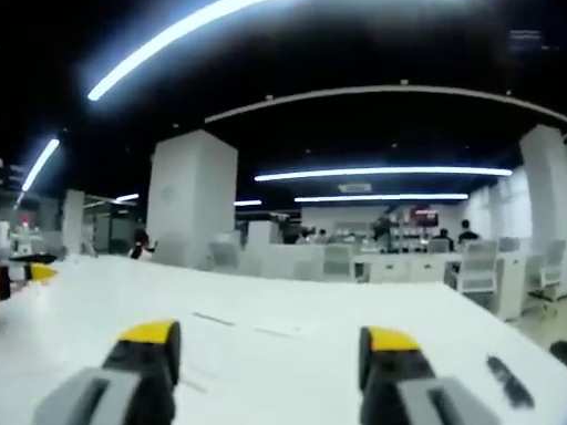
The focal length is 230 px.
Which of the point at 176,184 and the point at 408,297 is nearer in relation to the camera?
the point at 408,297

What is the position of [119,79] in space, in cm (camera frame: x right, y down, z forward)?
(-166.9, -141.5, 166.9)

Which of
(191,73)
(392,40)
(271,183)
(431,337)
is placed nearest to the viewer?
(431,337)

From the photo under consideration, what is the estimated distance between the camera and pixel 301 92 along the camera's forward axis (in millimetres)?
2643

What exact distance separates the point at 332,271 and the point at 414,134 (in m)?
3.018

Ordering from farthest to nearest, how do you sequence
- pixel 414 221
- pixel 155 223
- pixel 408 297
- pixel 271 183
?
pixel 271 183 → pixel 414 221 → pixel 155 223 → pixel 408 297

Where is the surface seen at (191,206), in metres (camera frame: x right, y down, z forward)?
(-1.252, -0.086, 2.992)

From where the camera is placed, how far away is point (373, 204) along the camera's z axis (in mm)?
4745

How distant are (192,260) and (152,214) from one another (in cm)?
103.5

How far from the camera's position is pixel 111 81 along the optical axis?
1.657 meters

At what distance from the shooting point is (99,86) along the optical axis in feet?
5.448

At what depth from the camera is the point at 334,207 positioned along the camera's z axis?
4.900m

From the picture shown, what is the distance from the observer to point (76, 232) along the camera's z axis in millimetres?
3800

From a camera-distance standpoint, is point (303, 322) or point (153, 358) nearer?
point (153, 358)

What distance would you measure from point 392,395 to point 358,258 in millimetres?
2373

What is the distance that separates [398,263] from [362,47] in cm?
222.9

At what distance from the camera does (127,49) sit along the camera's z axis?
58.77 inches

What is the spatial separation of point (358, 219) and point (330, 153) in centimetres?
150.6

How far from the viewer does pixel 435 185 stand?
4.408 m

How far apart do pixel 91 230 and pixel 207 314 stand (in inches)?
226.09

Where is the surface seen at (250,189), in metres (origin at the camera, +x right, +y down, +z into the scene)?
(-0.714, -0.500, 5.078)

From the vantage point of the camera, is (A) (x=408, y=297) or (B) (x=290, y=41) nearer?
(A) (x=408, y=297)

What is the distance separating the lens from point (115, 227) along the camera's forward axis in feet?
13.899
